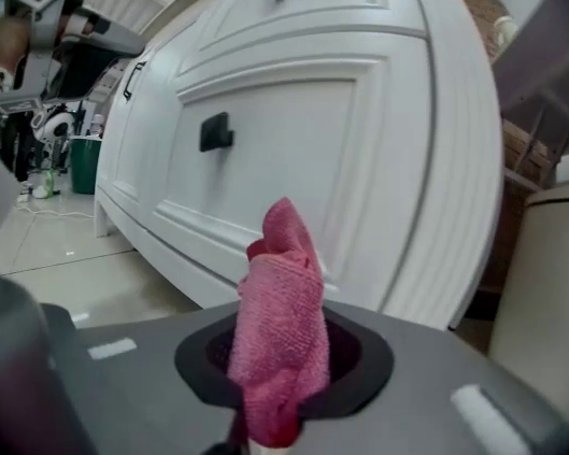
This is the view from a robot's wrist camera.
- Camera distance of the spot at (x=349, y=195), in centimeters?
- Approximately 9.2 centimeters.
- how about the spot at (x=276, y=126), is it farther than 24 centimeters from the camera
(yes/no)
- No
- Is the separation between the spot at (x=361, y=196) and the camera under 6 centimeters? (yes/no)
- No
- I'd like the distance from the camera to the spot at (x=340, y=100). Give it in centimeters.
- Around 8.5 centimeters.
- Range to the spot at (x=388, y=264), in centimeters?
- 8.6 centimeters, roughly.
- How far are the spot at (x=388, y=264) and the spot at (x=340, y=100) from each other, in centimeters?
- Around 10.8 centimeters.
